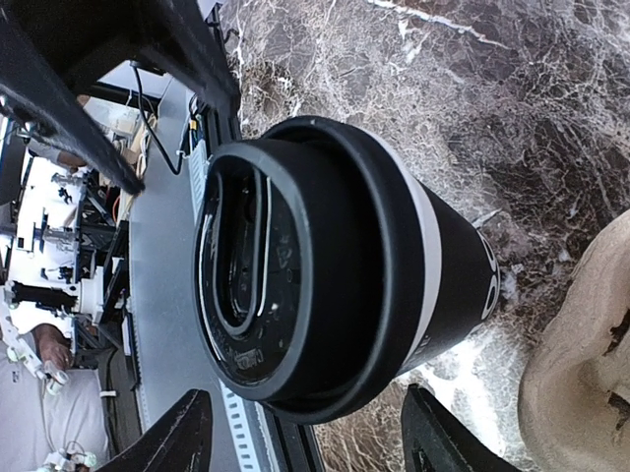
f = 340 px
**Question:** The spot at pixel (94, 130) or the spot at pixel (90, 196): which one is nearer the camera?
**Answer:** the spot at pixel (94, 130)

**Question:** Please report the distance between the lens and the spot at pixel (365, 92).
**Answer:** ~23.1 cm

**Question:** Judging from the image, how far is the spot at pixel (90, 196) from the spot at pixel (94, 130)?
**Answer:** ~374.7 cm

